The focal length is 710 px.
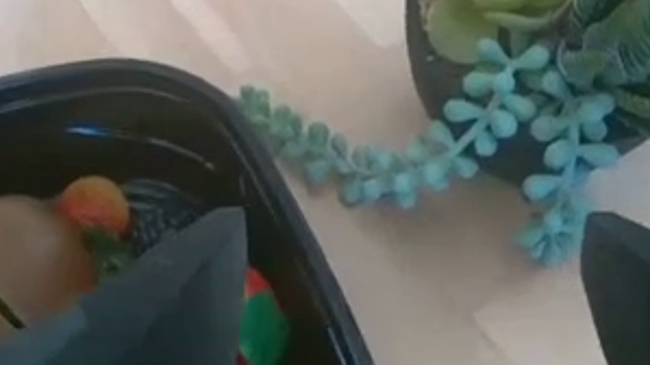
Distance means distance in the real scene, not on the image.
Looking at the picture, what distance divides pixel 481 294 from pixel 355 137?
0.076 metres

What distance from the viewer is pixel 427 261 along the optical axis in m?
0.249

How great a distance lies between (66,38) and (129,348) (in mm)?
252

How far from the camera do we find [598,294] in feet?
0.329

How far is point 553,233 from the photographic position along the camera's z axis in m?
0.216

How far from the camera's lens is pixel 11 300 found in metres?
0.192

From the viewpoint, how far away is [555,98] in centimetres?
21.1

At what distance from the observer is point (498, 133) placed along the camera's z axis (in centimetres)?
20.7

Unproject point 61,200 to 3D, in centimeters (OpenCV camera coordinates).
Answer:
(-8.5, 0.6, 23.3)

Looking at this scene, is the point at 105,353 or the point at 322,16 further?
the point at 322,16

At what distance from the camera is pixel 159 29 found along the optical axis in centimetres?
29.9

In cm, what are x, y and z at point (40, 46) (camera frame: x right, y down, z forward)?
(-11.8, -5.6, 29.3)

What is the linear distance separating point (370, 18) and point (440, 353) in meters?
0.147

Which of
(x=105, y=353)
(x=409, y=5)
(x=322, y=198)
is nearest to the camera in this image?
(x=105, y=353)

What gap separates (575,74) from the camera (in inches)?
7.63

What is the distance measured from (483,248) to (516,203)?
0.075 feet

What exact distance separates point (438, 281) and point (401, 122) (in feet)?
0.218

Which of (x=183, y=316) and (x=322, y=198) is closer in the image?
(x=183, y=316)

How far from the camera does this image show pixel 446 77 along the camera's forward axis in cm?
22.9

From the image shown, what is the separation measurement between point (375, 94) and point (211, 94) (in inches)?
3.21

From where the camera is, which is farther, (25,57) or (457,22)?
(25,57)

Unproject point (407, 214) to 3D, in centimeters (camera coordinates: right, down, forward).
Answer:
(3.0, 1.1, 25.8)

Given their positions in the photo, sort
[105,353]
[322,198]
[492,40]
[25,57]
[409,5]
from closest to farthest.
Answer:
[105,353] → [492,40] → [409,5] → [322,198] → [25,57]
